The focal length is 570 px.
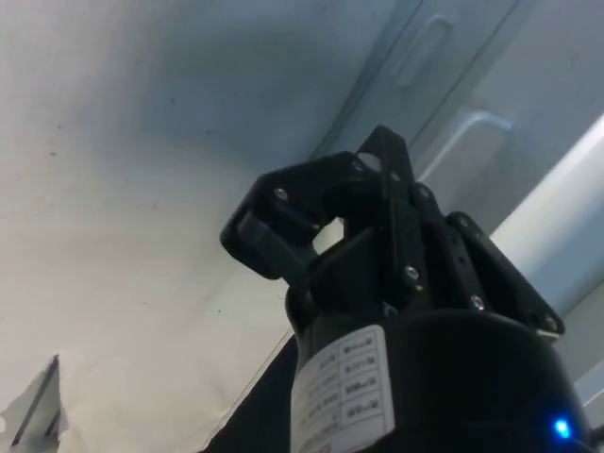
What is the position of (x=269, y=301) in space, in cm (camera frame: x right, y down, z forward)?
(-4.9, 9.2, 81.3)

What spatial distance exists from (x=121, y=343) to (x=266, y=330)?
0.27 meters

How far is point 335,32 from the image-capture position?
487 millimetres

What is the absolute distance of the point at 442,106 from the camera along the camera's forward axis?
48.4 cm

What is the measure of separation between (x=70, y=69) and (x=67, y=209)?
13.2 centimetres

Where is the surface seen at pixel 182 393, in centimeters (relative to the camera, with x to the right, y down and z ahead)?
(-18.5, 23.9, 88.1)

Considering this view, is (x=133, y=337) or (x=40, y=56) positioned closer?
(x=40, y=56)

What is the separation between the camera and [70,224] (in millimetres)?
484

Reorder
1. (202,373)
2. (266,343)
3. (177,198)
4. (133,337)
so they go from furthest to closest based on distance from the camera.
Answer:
(266,343) > (202,373) > (133,337) > (177,198)

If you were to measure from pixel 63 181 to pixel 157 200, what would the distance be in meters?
0.09

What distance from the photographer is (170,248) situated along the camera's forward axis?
58.6cm

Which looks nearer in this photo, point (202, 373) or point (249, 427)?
point (202, 373)

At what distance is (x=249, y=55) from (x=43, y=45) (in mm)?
155

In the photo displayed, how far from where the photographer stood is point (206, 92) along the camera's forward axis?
460 millimetres

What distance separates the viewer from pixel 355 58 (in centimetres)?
52.1

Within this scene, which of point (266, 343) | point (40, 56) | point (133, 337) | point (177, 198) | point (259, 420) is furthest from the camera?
point (259, 420)

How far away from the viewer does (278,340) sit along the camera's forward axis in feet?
3.10

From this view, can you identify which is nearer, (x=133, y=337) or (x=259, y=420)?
(x=133, y=337)

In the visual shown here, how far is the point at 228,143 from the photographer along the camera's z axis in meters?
0.52

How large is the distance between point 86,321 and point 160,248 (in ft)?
0.37

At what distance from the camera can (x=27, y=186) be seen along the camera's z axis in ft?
1.41

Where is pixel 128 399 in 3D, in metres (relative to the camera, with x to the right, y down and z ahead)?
(-0.239, 0.223, 0.790)

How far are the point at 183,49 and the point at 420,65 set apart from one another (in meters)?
0.20
